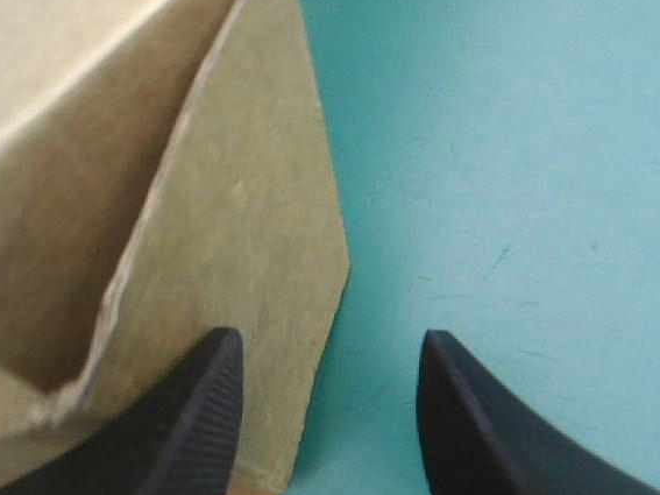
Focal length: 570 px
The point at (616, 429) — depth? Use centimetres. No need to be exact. 23 cm
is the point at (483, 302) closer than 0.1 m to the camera no
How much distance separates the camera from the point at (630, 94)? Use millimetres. 261 mm
